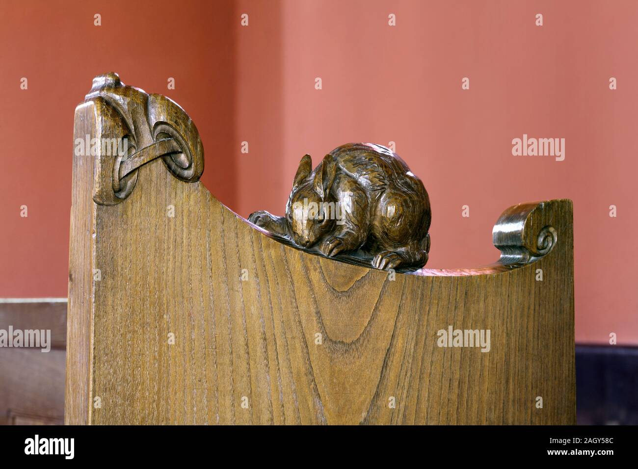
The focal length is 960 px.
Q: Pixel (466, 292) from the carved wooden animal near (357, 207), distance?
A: 4.8 in
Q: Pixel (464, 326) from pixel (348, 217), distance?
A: 5.5 in
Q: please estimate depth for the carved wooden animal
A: 33.6 in
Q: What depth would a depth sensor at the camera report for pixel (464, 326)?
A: 32.4 in
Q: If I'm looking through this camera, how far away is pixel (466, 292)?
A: 32.6 in
